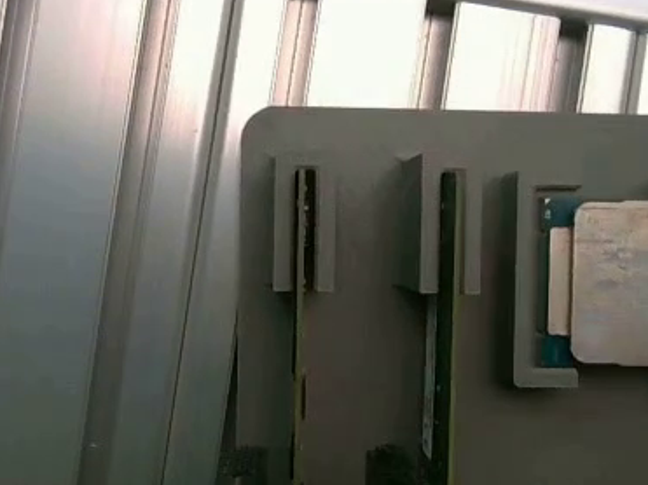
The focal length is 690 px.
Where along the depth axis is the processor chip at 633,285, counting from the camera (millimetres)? About 186 mm
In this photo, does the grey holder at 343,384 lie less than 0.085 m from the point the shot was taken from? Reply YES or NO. NO
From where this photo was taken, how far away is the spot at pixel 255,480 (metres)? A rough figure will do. About 0.12 m
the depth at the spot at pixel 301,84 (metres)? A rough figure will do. About 0.20 m
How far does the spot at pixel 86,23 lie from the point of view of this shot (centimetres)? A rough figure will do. About 19 cm
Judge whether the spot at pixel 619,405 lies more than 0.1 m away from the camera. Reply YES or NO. YES
